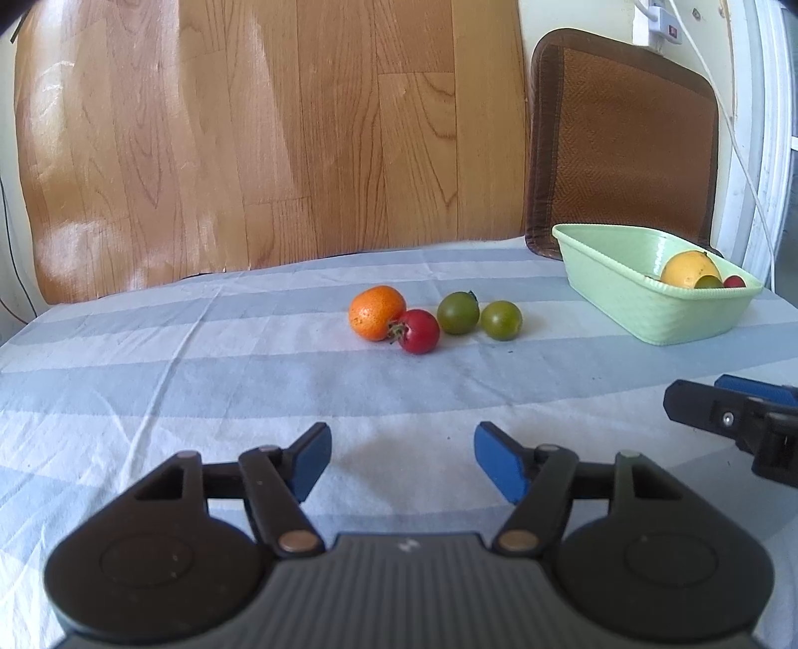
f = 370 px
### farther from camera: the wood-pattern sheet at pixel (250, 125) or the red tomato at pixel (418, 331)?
the wood-pattern sheet

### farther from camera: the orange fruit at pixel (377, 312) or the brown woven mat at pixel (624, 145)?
the brown woven mat

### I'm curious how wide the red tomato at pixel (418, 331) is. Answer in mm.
29 millimeters

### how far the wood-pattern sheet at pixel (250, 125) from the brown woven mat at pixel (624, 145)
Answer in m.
0.484 meters

